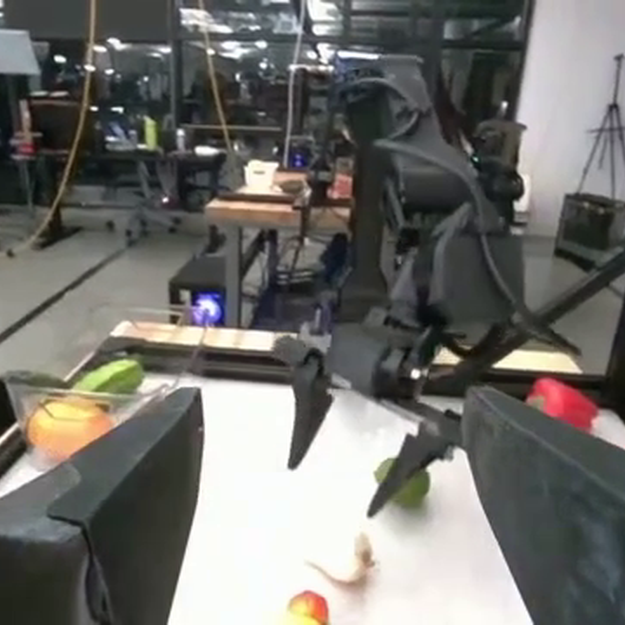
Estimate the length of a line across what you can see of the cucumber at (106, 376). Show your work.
Actual size: about 7.7 cm
Edge pixels: (82, 376), (143, 376)
Apparent size = 143 - 82 = 61 px
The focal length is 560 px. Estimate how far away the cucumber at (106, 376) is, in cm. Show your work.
Depth = focal length * actual size / apparent size = 560 * 7.7 / 61 = 70.7 cm
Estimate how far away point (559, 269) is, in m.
4.163
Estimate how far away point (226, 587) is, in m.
0.471
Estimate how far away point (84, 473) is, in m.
0.070
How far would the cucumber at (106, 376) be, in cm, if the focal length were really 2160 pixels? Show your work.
Depth = focal length * actual size / apparent size = 2160 * 7.7 / 61 = 272.7 cm
